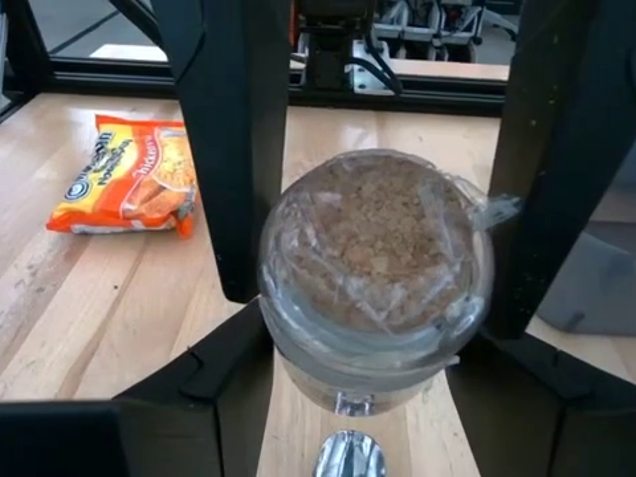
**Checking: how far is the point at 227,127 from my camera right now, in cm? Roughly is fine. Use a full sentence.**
The camera is separated from the point at 227,127 by 6 cm.

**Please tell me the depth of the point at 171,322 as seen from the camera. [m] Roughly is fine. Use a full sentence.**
From the lens, the point at 171,322 is about 0.28 m away.

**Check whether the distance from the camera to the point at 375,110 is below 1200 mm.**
Yes.

